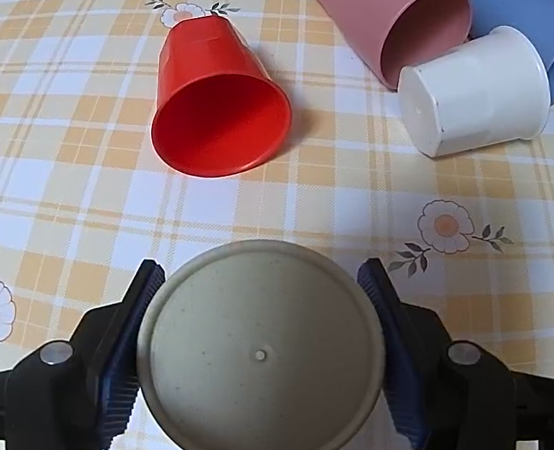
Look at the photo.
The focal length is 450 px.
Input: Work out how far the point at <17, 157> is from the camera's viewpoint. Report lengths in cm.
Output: Its depth is about 22.7 cm.
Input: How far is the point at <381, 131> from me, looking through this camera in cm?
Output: Estimated at 24.1 cm.
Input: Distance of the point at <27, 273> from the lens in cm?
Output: Roughly 20.0 cm from the viewpoint.
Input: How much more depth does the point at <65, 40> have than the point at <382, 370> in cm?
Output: The point at <65, 40> is farther by 17.9 cm.
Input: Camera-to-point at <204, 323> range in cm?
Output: Close to 9.3 cm.
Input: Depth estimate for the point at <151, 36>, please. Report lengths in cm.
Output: Roughly 26.9 cm from the viewpoint.
